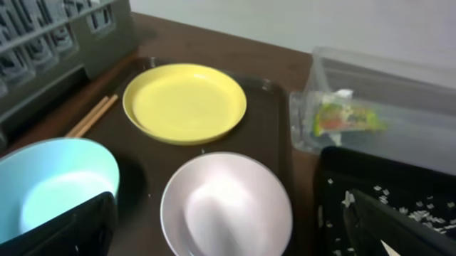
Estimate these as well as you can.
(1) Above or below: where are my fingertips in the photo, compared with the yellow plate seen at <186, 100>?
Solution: below
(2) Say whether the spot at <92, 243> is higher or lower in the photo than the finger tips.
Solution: lower
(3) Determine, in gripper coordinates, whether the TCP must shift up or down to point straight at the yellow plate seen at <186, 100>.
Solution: down
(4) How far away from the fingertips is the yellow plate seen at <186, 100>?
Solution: 11.8 inches
